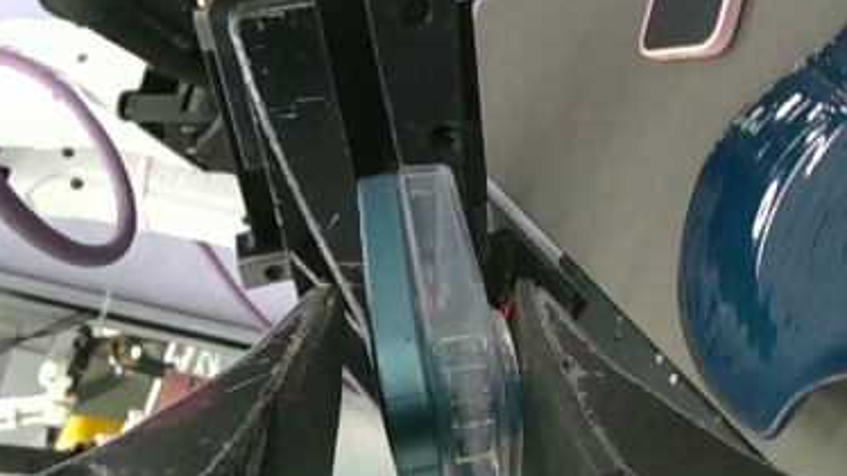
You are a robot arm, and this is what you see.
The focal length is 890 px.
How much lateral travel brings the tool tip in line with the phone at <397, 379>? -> left by 0.5 cm
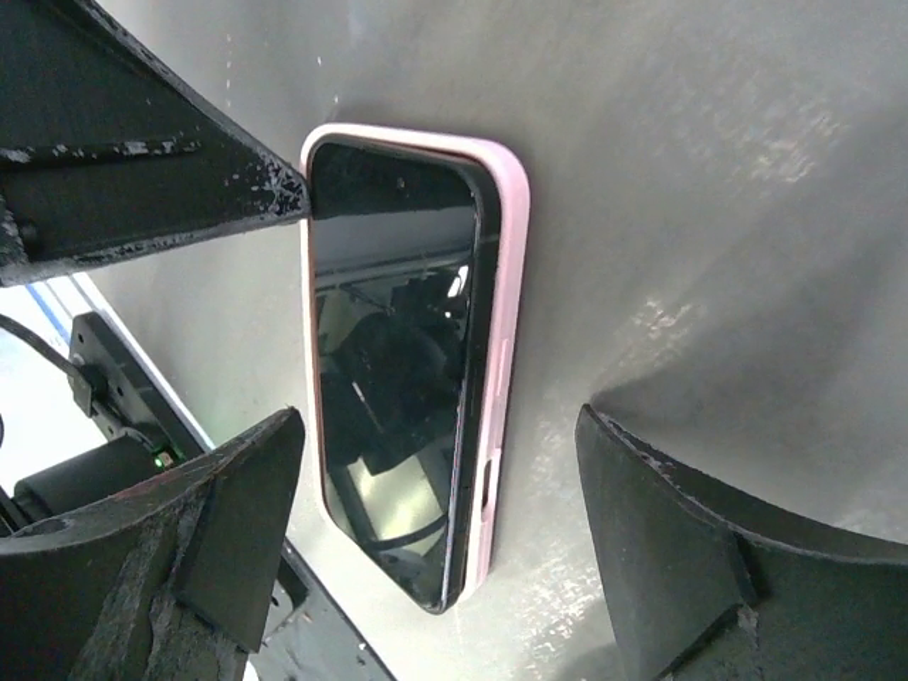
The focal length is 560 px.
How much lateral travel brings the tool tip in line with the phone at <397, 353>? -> left by 1.2 cm
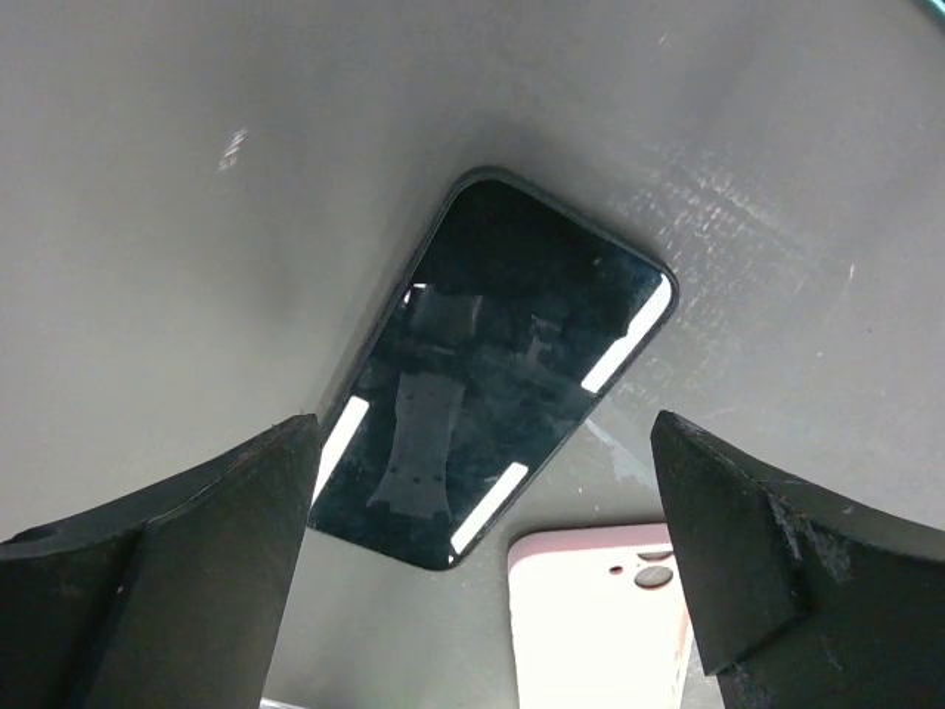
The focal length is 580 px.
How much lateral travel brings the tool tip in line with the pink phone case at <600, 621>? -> right by 5.2 cm
